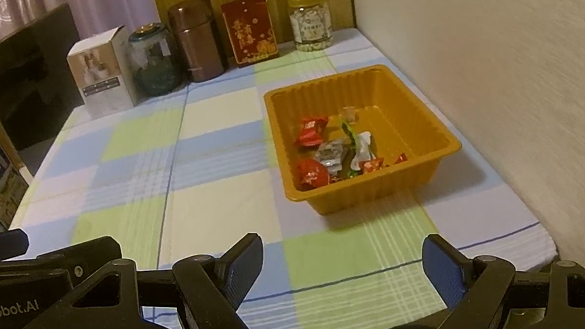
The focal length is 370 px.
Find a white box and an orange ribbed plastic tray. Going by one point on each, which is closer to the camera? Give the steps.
White box: pixel (99, 61), depth ≈ 68.5 cm
Orange ribbed plastic tray: pixel (401, 125), depth ≈ 54.7 cm
Comparison: 54.7 < 68.5
Closer to the camera: orange ribbed plastic tray
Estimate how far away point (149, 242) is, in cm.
44.1
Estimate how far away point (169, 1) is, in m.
0.777
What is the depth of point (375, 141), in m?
0.550
